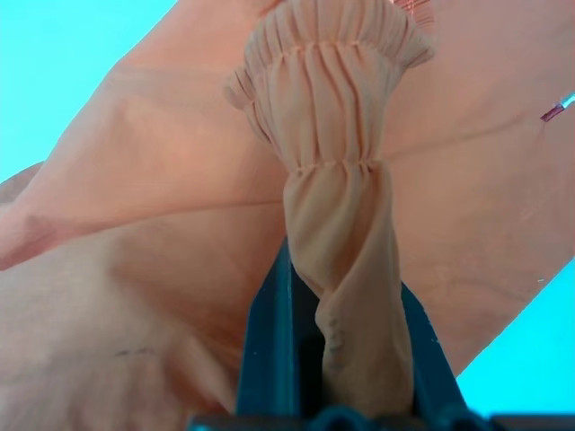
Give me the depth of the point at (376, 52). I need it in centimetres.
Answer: 6.8 centimetres
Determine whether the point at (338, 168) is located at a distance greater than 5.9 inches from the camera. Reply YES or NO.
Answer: NO
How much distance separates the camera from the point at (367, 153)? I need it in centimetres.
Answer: 6.3 centimetres
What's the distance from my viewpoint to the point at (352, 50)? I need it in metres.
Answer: 0.065 metres
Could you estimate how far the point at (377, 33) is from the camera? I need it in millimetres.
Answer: 67 millimetres
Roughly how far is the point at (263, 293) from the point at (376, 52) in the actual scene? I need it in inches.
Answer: 2.0 inches
